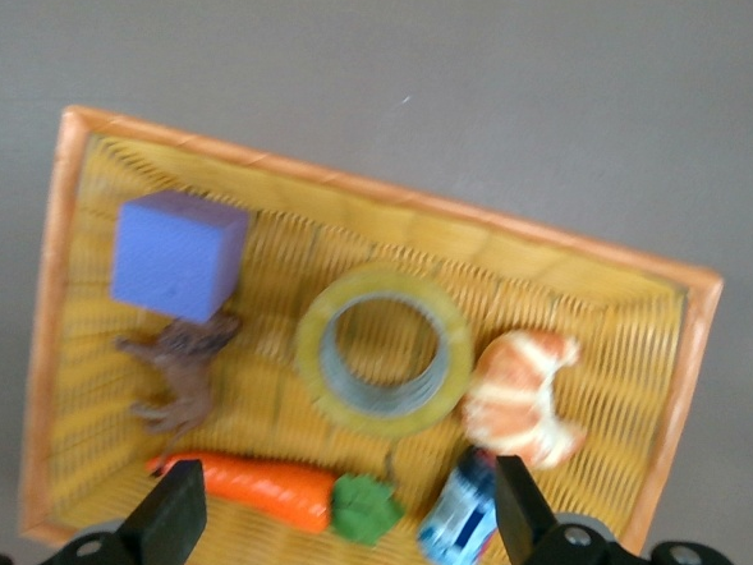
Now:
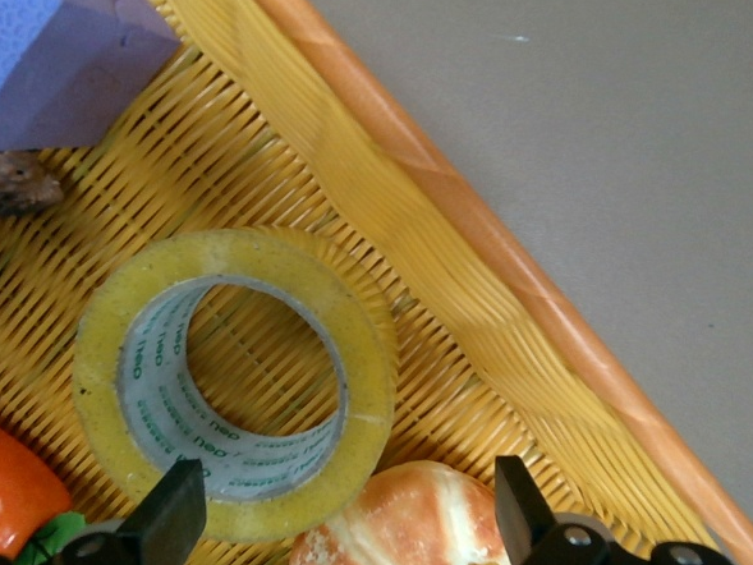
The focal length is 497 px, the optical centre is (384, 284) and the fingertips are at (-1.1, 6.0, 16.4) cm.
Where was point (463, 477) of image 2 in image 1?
[524, 330]
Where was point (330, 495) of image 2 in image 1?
[460, 379]
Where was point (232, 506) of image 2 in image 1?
[417, 410]
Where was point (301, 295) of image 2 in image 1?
[388, 289]
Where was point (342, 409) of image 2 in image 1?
[442, 334]
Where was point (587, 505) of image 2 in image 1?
[599, 304]
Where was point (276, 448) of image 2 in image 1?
[420, 380]
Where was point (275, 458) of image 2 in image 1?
[423, 383]
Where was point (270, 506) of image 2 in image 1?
[435, 399]
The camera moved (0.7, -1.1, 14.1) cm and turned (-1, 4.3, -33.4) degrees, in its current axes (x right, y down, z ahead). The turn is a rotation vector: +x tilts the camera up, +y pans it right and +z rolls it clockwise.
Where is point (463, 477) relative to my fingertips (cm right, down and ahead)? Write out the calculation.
In image 1: (524, 330)
Lens distortion: small
Corrected for the turn = (524, 330) rotated by (1, -4.3, 33.4) degrees = (441, 379)
Shift in y = 379 - 477 = -98 px
Pixels from centre = 379 - 284 = 95 px
Depth = (focal length * move down - pixels from centre * move ahead) / shift = (497 * (-1.1) - 95 * 14.1) / (-98) = (-546.7 - 1339.5) / (-98) = -1886.2 / (-98) = 19.2 cm
Right of the camera = (x - centre x) * depth / focal length = (463 - 384) * 19.2 / 497 = 3.1 cm
Down from the camera = (y - centre y) * depth / focal length = (477 - 284) * 19.2 / 497 = 7.5 cm
From the fingertips = (right, down, depth) - fingertips = (3.1, 7.5, 19.2) - (-1.1, 6.0, 16.4) = (4.2, 1.5, 2.8) cm
Would the fingertips close on that exact spot? no
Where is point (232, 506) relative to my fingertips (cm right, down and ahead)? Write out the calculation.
In image 1: (417, 410)
Lens distortion: small
Corrected for the turn = (417, 410) rotated by (1, -4.3, 33.4) degrees = (309, 388)
Shift in y = 388 - 506 = -118 px
Pixels from centre = 388 - 284 = 104 px
Depth = (focal length * move down - pixels from centre * move ahead) / shift = (497 * (-1.1) - 104 * 14.1) / (-118) = (-546.7 - 1466.4) / (-118) = -2013.1 / (-118) = 17.1 cm
Right of the camera = (x - centre x) * depth / focal length = (232 - 384) * 17.1 / 497 = -5.2 cm
Down from the camera = (y - centre y) * depth / focal length = (506 - 284) * 17.1 / 497 = 7.6 cm
From the fingertips = (right, down, depth) - fingertips = (-5.2, 7.6, 17.1) - (-1.1, 6.0, 16.4) = (-4.1, 1.6, 0.7) cm
Would the fingertips close on that exact spot? maybe
